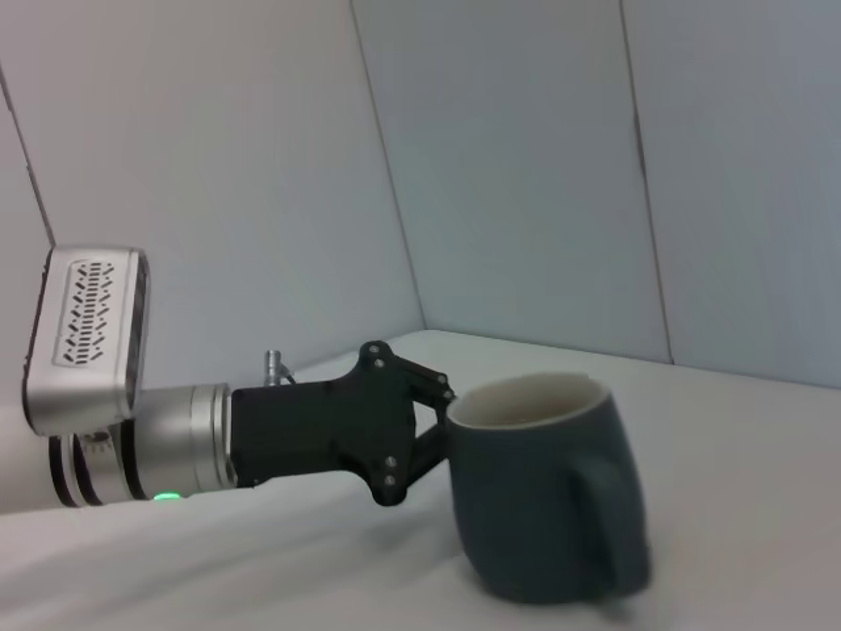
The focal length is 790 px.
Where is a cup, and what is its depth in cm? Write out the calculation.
Location: (547, 493)
Opposite edges: (453, 502), (637, 477)
Size in pixels = √((637 − 453)² + (502 − 477)²) = 186 px
True size ≈ 8.8 cm
Depth = focal length × true size / size in pixels = 790 × 8.8 / 186 = 37.4 cm
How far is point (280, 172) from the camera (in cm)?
88.0
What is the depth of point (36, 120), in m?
0.759
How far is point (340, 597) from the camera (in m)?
0.409
